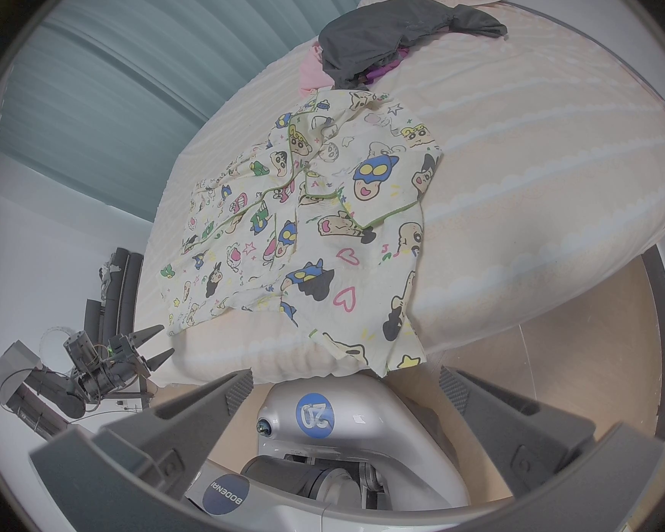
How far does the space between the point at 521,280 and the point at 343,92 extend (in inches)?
12.76

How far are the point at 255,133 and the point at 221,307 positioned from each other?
0.449 metres

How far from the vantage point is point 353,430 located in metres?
0.286

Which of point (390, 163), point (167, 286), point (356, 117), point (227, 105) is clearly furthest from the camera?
point (227, 105)

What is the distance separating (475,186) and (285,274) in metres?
0.215

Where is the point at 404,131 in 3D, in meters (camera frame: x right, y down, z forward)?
(0.089, -0.169, 0.210)

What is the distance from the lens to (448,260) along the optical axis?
158 mm

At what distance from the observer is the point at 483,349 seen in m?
0.409

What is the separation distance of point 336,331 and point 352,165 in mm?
191

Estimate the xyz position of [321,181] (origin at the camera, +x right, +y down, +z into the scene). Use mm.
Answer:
(-15, -108, 244)

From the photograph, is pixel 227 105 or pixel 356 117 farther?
pixel 227 105

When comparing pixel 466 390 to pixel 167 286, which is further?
pixel 167 286

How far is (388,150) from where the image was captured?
208 millimetres

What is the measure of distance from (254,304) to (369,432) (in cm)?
28.9

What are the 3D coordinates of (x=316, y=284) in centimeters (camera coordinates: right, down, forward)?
(-1.5, 1.7, 18.0)

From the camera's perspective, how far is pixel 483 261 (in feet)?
0.468

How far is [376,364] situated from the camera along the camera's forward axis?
0.154m

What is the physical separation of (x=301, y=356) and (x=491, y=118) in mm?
375

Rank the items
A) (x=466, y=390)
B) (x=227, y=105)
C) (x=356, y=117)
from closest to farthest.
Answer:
(x=466, y=390), (x=356, y=117), (x=227, y=105)

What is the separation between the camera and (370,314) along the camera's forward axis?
16.1cm

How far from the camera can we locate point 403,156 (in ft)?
0.580

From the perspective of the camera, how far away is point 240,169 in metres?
0.359
